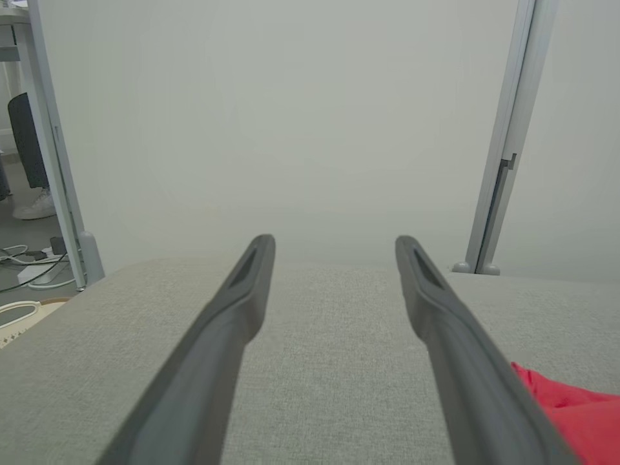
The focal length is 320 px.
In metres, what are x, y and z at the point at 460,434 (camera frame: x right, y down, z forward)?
(0.029, 0.039, 0.058)

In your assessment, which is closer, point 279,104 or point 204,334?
point 204,334

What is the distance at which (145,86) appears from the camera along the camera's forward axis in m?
0.715

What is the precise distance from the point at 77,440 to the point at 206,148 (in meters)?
0.618

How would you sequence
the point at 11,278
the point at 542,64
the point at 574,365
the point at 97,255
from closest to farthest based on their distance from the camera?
the point at 574,365 < the point at 542,64 < the point at 97,255 < the point at 11,278

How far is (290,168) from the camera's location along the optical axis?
0.730 metres

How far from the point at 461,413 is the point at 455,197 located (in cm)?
70.4

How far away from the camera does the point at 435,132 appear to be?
0.639m

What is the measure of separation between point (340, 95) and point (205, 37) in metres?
0.297

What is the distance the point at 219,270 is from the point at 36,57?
752mm

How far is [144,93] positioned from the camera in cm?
72.2

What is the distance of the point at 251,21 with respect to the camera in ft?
2.046

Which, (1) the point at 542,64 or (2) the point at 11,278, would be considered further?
(2) the point at 11,278

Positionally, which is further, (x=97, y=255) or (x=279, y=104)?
(x=97, y=255)

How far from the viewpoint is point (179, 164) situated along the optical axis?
2.548 feet

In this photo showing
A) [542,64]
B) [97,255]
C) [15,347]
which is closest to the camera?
[15,347]

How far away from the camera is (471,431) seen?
0.054m

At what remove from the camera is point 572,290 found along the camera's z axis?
399 mm

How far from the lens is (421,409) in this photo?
0.240 meters

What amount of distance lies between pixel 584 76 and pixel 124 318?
858 mm

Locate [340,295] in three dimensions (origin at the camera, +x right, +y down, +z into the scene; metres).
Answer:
(0.038, 0.079, 0.393)

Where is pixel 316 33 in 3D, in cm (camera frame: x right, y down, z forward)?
(1.1, -39.3, 61.0)

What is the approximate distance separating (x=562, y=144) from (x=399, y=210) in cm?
36.8
